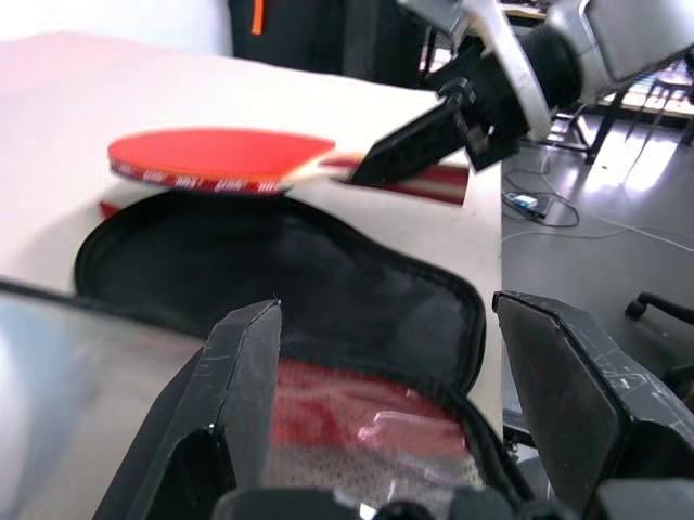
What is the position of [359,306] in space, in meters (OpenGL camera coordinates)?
(0.008, -0.026, -0.259)

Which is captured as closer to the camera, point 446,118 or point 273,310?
point 273,310

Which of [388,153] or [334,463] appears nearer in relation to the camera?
[334,463]

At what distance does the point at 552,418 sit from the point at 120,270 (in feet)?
0.851

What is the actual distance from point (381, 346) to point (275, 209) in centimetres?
14.7

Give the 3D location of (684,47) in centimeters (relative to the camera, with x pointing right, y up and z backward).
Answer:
(16.3, 10.4, -20.2)

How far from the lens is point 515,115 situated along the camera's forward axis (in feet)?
0.763

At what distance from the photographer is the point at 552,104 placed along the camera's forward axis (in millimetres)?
235

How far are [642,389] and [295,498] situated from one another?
0.053 meters

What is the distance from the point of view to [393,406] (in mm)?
197

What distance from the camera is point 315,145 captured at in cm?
31.6

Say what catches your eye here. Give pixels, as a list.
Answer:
- paddle (218, 160)

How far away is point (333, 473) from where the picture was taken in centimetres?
17.4

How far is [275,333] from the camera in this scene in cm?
10.1

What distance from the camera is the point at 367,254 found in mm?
296

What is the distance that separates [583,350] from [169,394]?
6.8 centimetres

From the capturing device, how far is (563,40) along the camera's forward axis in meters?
0.222

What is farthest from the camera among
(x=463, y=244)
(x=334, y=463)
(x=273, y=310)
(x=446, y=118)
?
(x=463, y=244)
